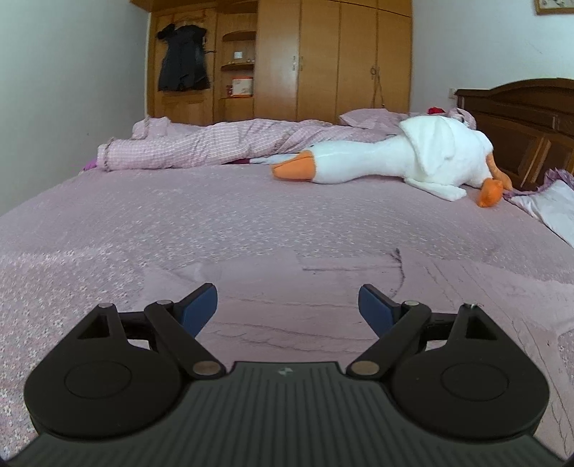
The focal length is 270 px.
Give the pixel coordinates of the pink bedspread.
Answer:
[179, 223]

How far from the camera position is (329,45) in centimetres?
223.3

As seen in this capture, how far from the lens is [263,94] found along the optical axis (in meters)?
2.480

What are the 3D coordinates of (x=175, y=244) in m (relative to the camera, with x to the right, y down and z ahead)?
(-0.178, 0.030, 0.402)

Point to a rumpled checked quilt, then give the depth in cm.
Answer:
[201, 147], 87.2 cm

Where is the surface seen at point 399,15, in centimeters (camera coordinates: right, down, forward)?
(119.5, -225.7, 202.8)

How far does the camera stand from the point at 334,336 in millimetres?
247

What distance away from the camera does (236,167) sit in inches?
33.82

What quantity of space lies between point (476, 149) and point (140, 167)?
120.5cm

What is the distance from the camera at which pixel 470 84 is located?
146.3cm

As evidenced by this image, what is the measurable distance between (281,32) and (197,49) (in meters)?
1.169

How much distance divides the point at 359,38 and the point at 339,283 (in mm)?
2803

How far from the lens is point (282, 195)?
24.72 inches

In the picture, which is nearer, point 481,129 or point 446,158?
point 446,158

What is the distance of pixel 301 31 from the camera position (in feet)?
7.116

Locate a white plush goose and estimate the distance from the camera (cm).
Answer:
(395, 158), 77.1 cm

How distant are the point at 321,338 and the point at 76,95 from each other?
2768 mm

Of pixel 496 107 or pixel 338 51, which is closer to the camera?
pixel 496 107

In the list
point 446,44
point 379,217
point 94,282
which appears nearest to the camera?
point 94,282

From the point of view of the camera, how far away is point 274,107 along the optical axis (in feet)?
8.339

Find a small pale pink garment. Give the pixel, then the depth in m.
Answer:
(287, 305), 0.286 m

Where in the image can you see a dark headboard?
[520,119]
